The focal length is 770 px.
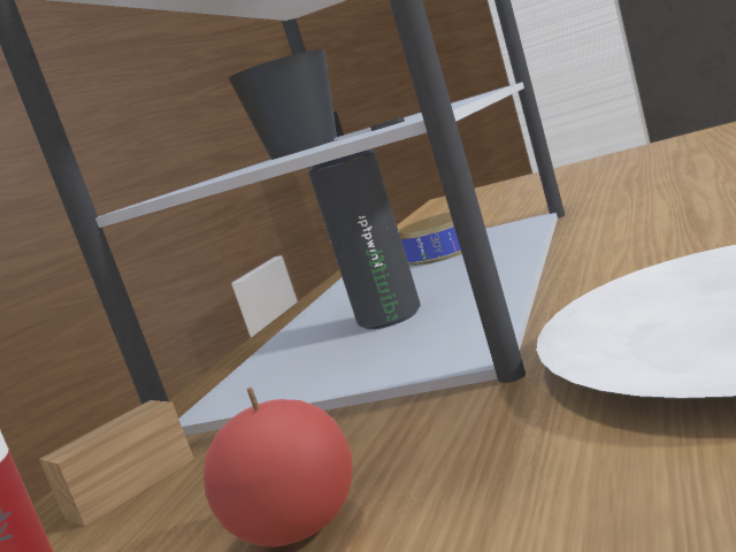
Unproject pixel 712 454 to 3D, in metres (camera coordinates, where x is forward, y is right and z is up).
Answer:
(0.291, 0.134, -0.069)

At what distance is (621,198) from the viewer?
0.829 metres

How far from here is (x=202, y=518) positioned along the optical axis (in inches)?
14.97

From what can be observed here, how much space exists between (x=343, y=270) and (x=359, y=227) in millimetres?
40

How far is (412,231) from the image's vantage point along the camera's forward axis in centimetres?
77.4

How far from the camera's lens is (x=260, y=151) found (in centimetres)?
291.0

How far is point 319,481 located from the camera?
30.7 centimetres

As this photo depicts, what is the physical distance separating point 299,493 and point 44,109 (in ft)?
0.971

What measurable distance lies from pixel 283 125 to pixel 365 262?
152mm

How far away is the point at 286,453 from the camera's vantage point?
0.305 m

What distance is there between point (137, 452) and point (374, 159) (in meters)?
0.269

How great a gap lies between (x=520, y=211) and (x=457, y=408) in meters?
0.573

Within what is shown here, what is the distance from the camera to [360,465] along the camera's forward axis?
1.253 feet

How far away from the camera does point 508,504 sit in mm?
303

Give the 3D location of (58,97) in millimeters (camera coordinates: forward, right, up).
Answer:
(2466, -975, 564)

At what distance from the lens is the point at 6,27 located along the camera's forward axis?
455mm

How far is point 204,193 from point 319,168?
13.0 cm

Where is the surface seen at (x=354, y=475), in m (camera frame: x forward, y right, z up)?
(0.373, -0.006, -0.097)
